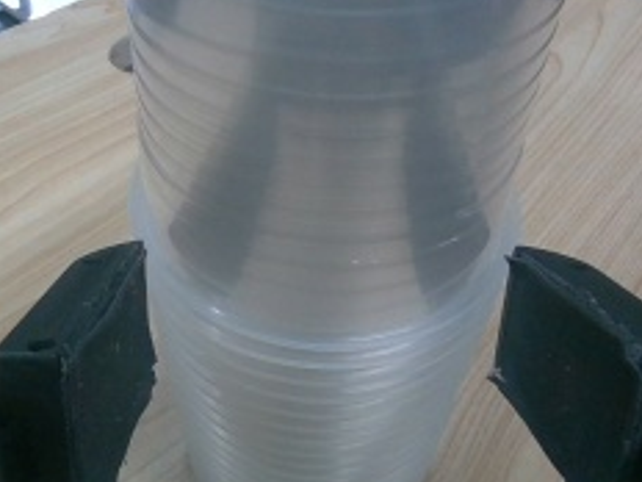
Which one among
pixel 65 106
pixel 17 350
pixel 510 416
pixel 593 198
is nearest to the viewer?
pixel 17 350

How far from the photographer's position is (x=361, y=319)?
9.1cm

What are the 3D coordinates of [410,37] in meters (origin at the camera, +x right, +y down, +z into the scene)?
(0.009, -0.022, 0.066)

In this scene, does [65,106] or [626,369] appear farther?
[65,106]

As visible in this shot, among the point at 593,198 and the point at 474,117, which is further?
the point at 593,198

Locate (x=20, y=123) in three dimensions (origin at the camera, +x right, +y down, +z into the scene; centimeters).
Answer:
(-14.5, -5.7, 28.0)

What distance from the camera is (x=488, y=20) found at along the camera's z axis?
0.230ft

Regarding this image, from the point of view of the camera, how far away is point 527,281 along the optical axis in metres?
0.098

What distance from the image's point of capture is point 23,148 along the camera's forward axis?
26.7 cm

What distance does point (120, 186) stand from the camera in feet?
0.827

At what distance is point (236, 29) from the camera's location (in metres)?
0.067

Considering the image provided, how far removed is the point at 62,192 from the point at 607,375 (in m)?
0.226

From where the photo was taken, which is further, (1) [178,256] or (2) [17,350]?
(1) [178,256]

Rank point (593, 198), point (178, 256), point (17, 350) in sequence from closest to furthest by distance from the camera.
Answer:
point (17, 350) < point (178, 256) < point (593, 198)

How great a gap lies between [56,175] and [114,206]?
0.117 feet

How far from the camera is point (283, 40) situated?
6.6cm

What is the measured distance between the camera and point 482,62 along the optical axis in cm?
7.4

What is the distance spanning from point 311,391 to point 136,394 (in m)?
0.028

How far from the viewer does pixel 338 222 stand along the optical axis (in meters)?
0.079

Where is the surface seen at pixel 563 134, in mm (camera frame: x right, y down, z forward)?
(112, -49, 293)

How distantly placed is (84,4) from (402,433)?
0.352m

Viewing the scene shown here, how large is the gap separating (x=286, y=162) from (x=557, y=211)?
20.5 cm
